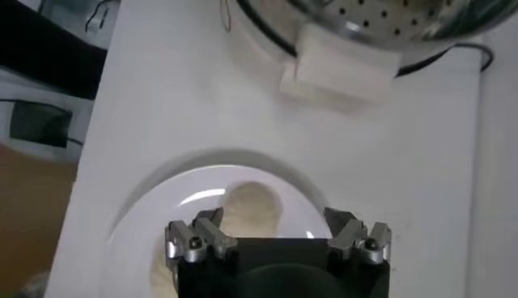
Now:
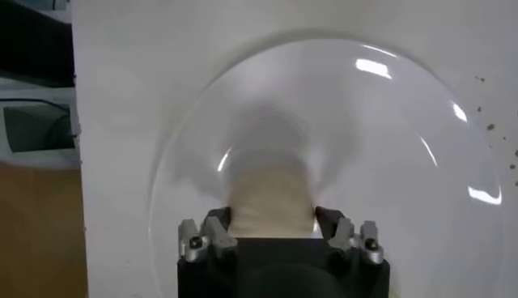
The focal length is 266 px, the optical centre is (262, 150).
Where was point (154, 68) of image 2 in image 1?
[138, 146]
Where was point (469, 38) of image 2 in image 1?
[366, 173]
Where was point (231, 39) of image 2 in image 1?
[198, 138]
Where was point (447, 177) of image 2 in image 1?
hidden
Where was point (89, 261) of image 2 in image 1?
[54, 273]
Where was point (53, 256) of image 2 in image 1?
[16, 236]
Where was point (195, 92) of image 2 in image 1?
[163, 169]
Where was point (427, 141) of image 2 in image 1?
hidden
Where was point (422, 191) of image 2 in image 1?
hidden
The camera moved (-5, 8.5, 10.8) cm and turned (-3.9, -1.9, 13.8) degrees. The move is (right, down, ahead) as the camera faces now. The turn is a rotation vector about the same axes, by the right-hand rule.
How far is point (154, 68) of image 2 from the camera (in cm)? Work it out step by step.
Match in image 1: (138, 146)
Lens distortion: small
Corrected for the turn = (138, 146) rotated by (3.9, 1.9, -13.8) degrees = (149, 156)
Parallax in y = 156 - 68 = 88 px
Pixels from centre = 156 - 150 = 6 px
Depth = (focal length · move down - pixels from centre · move ahead) / parallax = (266 · 8.5 - 6 · 10.8) / 88 = (2261 - 64.8) / 88 = 2196.2 / 88 = 25.0 cm
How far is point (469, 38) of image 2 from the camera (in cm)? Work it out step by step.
Match in image 1: (366, 173)
Lens distortion: small
Corrected for the turn = (366, 173) rotated by (3.9, 1.9, -13.8) degrees = (377, 128)
Parallax in x = 377 - 469 = -92 px
Pixels from centre = 377 - 262 = 115 px
Depth = (focal length · move right - pixels from centre · move ahead) / parallax = (266 · (-5) - 115 · 10.8) / (-92) = (-1330 - 1242) / (-92) = -2572 / (-92) = 28.0 cm
